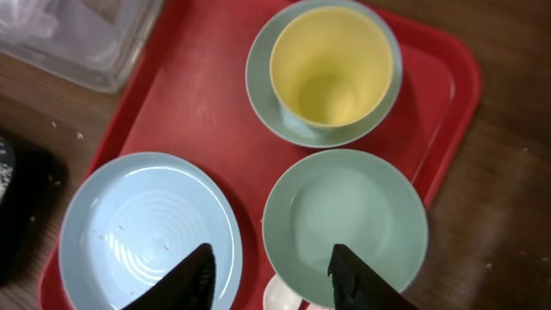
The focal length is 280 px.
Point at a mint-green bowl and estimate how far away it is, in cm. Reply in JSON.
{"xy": [343, 199], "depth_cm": 25.1}
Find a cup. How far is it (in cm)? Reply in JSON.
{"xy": [314, 71], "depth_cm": 24.5}
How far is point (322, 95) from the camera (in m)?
0.257
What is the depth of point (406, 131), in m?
0.251
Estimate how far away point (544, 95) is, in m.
0.240
